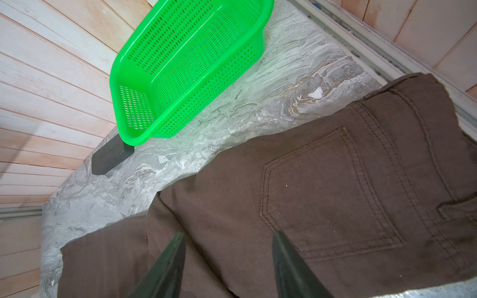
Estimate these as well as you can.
distance from fingertips to the back pocket near (333, 191) ... 161 millimetres
